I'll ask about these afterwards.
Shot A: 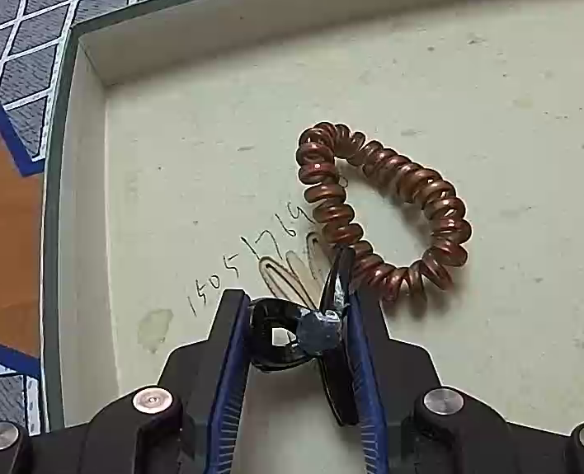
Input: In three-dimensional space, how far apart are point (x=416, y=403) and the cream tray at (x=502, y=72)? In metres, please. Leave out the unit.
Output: 0.148
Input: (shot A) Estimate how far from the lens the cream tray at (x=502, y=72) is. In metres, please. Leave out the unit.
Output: 0.179
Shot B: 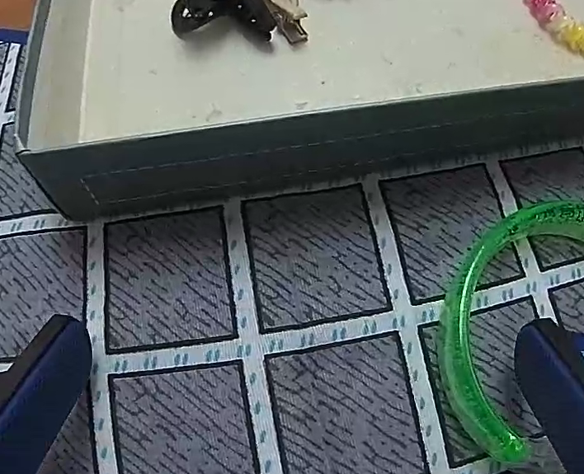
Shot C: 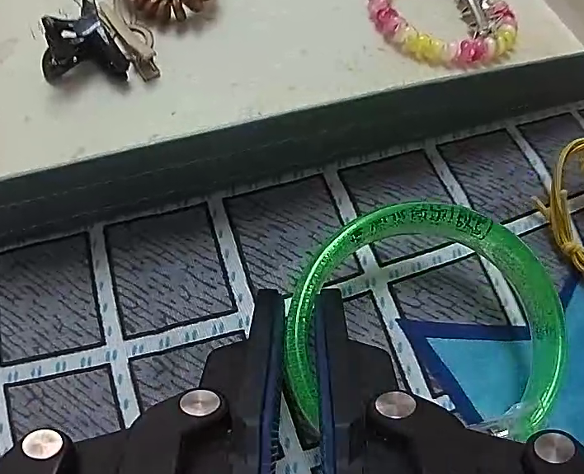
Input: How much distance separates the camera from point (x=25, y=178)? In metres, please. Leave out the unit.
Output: 0.118
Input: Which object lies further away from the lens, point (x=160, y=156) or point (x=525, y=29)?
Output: point (x=525, y=29)
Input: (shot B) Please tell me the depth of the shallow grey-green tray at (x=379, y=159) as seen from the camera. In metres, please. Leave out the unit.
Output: 0.134
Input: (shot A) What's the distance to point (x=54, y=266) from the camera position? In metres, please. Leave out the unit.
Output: 0.129
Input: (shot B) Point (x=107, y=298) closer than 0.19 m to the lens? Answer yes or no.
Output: Yes.
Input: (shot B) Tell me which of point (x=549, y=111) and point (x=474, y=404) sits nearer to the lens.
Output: point (x=474, y=404)
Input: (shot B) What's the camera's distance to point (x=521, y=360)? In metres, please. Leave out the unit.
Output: 0.109
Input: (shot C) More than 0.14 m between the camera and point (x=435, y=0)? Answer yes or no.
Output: Yes.
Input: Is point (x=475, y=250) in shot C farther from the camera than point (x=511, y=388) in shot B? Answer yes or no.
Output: Yes.
